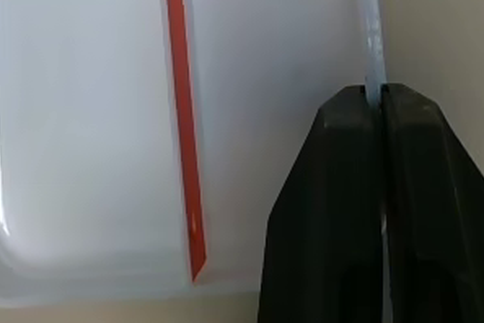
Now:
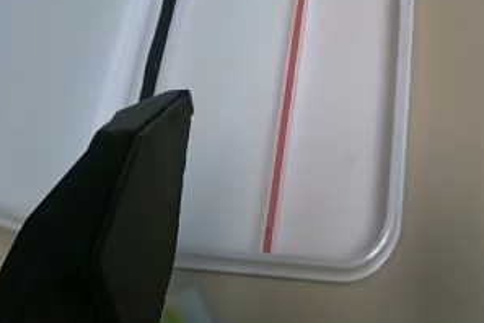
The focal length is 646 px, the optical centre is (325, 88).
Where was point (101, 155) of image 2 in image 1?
on the gripper
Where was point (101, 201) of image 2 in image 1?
on the gripper
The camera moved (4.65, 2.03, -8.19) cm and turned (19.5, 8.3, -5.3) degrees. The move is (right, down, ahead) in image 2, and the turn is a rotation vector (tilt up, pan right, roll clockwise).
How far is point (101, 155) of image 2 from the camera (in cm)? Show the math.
Match in image 1: it moves with the camera, so can't triangulate
Estimated depth ≈ 9.6 cm
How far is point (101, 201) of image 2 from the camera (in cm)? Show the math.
Match in image 1: it moves with the camera, so can't triangulate
Estimated depth ≈ 8.7 cm
